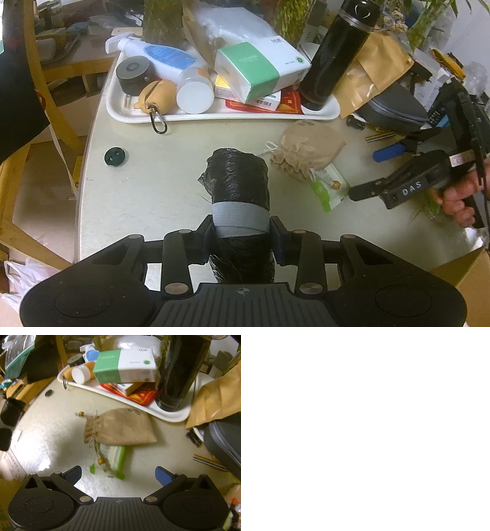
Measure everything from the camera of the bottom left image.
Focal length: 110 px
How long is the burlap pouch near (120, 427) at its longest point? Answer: Approximately 0.127 metres.
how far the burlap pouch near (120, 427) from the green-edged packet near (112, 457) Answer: Approximately 0.055 metres.
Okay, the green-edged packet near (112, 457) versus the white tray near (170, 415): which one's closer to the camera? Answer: The green-edged packet.
